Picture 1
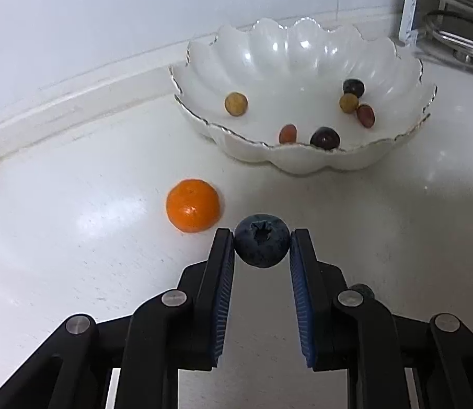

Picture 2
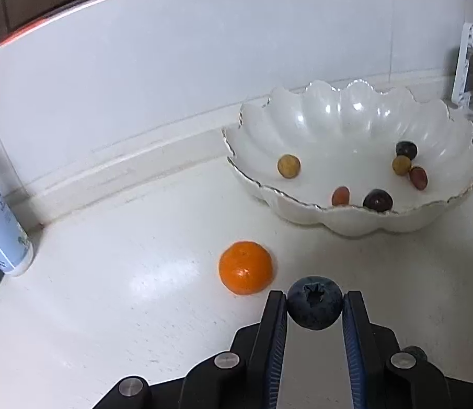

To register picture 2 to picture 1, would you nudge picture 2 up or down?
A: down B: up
B

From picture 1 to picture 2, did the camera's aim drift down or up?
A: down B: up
B

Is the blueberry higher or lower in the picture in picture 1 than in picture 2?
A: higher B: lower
A

